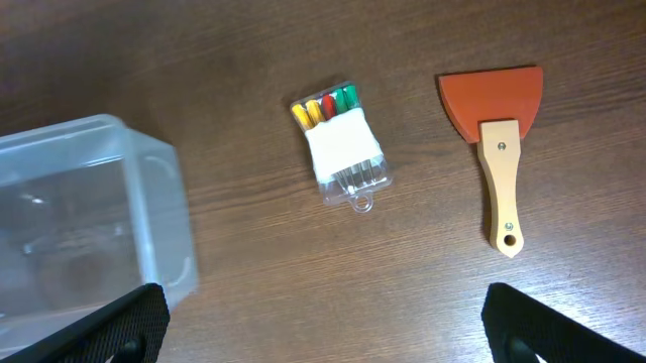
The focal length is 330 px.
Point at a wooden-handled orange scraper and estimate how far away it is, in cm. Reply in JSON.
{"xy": [496, 131], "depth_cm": 31.2}
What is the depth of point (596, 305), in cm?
31.0
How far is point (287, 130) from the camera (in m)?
0.353
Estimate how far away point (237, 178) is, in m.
0.357
